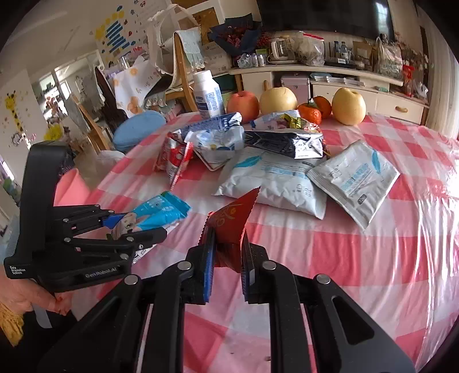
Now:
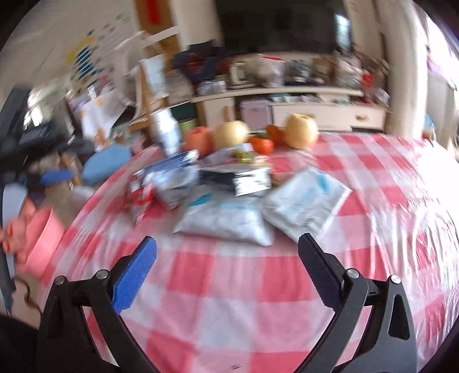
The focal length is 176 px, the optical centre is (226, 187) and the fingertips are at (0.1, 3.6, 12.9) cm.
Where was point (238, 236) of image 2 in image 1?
[292, 203]
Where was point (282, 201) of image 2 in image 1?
[336, 172]
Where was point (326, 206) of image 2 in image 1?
[380, 185]
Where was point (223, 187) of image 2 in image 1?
[273, 150]
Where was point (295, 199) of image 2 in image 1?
[349, 172]
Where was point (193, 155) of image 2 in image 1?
[239, 118]
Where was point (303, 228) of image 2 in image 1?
[358, 204]
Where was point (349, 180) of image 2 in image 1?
[398, 163]
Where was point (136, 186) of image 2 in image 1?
[173, 146]
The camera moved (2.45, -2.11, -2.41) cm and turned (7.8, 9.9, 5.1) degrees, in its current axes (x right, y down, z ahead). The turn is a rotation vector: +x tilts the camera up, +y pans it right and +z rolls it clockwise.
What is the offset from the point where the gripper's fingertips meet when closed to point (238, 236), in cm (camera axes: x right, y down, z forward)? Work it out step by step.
Match in image 1: (292, 203)
Lens distortion: too large to triangulate
Estimated depth ≈ 20.9 cm
Right of the camera ≈ 1.5 cm
Down from the camera ≈ 6.0 cm
From the fingertips = (right, down, depth) − fingertips = (1.5, 6.0, 20.9) − (0.1, 3.6, 12.9) = (1.4, 2.4, 8.0) cm
Between the fingers? no
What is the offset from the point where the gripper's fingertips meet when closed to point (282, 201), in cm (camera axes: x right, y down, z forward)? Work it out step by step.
Match in image 1: (336, 172)
Lens distortion: too large to triangulate
Estimated depth ≈ 22.9 cm
Right of the camera ≈ 7.5 cm
Down from the camera ≈ 1.9 cm
From the fingertips = (right, down, depth) − fingertips = (7.5, 1.9, 22.9) − (0.1, 3.6, 12.9) = (7.4, -1.7, 10.0) cm
Between the fingers? no
